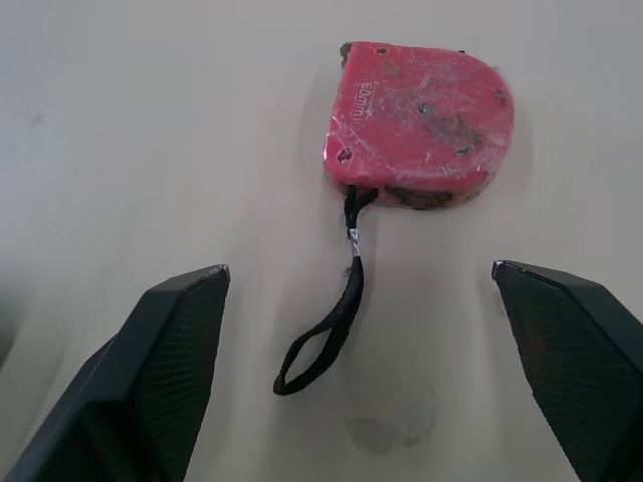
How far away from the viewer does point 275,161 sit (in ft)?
0.432

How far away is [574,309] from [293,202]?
0.081m

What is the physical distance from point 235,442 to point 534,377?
7.0 cm

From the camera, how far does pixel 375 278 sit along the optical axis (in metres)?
0.111

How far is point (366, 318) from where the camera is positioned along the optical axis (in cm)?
10.6

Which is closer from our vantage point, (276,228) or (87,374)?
(87,374)

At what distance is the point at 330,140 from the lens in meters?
0.115

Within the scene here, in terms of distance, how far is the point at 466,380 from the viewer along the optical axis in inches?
3.92

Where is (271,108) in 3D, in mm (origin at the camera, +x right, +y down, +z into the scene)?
(-18, -48, 142)

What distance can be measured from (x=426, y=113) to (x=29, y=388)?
0.134m

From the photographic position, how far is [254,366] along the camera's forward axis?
0.336 ft

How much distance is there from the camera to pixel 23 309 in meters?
0.112

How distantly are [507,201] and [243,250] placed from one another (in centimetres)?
8.2

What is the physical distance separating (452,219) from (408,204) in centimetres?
1.4

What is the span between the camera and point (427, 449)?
9.3cm

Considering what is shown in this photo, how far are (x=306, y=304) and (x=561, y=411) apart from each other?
6.2 centimetres

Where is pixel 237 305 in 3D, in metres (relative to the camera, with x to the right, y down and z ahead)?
(-0.024, 0.018, 0.110)

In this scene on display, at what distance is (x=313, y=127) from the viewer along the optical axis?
0.450 feet

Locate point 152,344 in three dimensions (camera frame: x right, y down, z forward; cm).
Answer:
(-2.7, 1.6, 6.1)

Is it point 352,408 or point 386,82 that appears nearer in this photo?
point 352,408

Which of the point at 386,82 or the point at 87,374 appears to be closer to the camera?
the point at 87,374

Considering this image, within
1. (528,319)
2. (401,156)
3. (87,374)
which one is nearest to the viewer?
(87,374)

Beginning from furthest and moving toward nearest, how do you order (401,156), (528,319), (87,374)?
(401,156), (528,319), (87,374)
